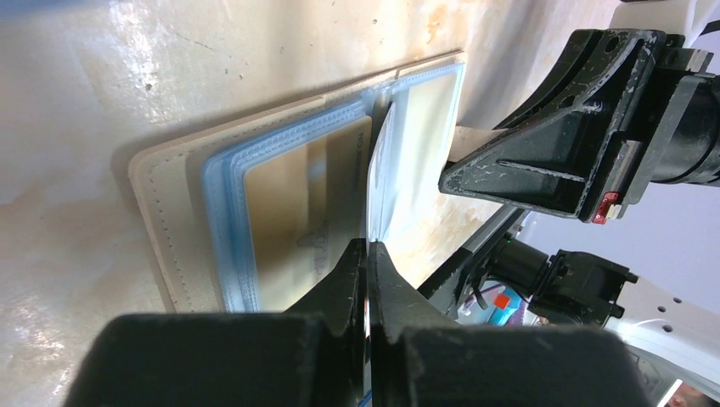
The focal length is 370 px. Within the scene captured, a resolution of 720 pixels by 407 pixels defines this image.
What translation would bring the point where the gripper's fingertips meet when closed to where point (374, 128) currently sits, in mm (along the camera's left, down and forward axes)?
(-3, -50, 0)

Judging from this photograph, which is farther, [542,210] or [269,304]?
[542,210]

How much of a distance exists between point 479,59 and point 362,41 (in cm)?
10.6

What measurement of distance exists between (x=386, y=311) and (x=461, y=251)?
0.356 meters

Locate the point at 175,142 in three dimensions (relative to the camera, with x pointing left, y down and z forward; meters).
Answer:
(0.046, -0.015, 0.087)

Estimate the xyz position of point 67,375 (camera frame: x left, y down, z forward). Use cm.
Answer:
(7.6, 4.4, 9.3)

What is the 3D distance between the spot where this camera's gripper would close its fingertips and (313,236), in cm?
2.2

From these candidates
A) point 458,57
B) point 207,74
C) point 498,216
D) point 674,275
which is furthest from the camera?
point 674,275

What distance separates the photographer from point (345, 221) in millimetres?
163

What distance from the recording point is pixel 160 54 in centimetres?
7.7

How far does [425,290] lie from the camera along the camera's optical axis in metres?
0.355

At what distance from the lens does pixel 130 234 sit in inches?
3.51

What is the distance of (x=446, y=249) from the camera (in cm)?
32.8

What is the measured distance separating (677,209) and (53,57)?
783 mm

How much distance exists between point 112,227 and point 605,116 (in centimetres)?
21.7

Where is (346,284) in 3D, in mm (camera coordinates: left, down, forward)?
(5, 21, 95)

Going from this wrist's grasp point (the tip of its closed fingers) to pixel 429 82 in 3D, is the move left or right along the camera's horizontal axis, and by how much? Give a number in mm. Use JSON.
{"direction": "right", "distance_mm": 29}

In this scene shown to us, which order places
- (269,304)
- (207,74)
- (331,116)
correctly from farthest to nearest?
(269,304) > (331,116) > (207,74)

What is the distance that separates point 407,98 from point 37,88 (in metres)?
0.123

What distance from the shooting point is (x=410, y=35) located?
0.468 feet

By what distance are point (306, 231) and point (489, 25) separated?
0.484 ft

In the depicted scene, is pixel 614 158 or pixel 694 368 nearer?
pixel 614 158

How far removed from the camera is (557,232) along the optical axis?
2.453ft

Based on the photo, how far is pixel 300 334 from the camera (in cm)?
3.2

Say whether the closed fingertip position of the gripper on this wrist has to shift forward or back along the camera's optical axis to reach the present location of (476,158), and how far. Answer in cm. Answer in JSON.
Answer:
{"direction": "forward", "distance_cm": 5.2}

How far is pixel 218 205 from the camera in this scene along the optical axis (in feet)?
0.344

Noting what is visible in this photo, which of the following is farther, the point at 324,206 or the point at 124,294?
the point at 324,206
